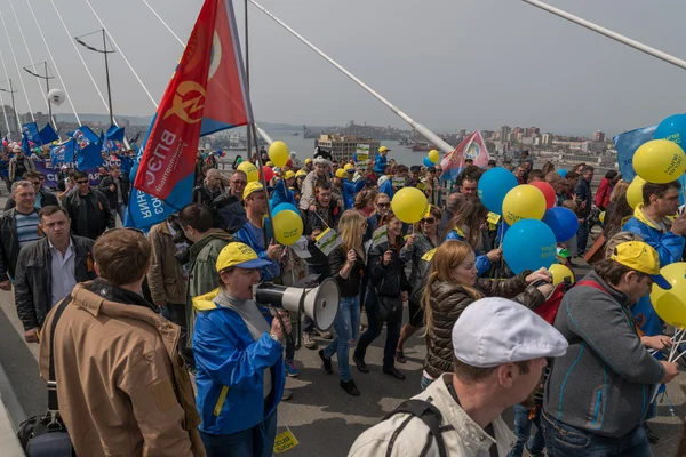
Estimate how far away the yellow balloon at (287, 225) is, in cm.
412.5
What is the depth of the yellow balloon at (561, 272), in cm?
338.5
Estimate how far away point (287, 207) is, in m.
4.480
